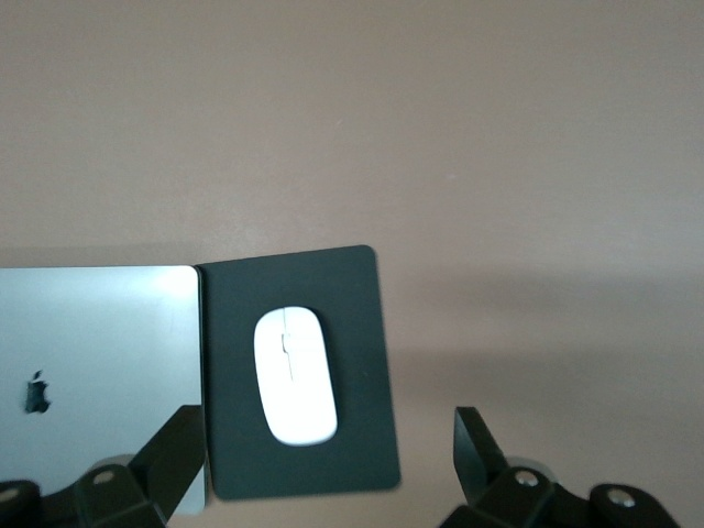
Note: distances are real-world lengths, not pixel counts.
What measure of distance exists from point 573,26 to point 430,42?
0.115m

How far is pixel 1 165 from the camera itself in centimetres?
37.7

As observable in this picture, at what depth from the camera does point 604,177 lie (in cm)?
34.3

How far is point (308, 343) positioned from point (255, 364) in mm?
55

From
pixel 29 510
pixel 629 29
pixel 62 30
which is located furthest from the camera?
pixel 62 30

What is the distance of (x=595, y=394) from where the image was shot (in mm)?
345

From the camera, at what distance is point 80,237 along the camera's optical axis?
37.3 centimetres

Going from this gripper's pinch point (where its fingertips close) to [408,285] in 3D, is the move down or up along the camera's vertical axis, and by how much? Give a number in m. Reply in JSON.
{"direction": "up", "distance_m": 0.048}

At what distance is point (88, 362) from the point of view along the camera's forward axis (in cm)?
36.3

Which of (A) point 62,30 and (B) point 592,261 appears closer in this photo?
(B) point 592,261

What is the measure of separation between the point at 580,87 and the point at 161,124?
0.352 m

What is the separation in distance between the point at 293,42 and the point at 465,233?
0.217 m

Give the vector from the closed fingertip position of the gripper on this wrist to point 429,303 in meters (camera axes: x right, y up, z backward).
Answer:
(0.072, 0.034, -0.190)

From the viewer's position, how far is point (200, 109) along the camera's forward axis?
365 millimetres

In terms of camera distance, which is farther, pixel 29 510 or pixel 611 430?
pixel 611 430

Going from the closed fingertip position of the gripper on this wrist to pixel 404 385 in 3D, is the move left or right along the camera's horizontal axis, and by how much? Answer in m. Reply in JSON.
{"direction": "right", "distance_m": 0.051}

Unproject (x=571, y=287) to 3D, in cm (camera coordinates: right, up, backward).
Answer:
(17.6, -1.5, -34.5)

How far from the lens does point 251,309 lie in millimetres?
364

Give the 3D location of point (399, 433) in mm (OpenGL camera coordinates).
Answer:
(37, -139, -357)

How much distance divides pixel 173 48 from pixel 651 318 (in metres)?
0.460

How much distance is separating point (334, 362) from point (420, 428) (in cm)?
9.0

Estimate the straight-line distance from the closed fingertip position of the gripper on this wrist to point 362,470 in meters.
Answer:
0.223

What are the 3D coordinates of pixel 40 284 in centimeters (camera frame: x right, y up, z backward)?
(-27.3, -1.4, -36.6)

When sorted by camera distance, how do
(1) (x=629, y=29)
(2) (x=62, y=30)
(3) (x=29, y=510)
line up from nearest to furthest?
1. (3) (x=29, y=510)
2. (1) (x=629, y=29)
3. (2) (x=62, y=30)

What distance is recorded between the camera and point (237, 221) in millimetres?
364

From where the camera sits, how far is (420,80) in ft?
1.154

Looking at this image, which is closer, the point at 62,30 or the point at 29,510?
the point at 29,510
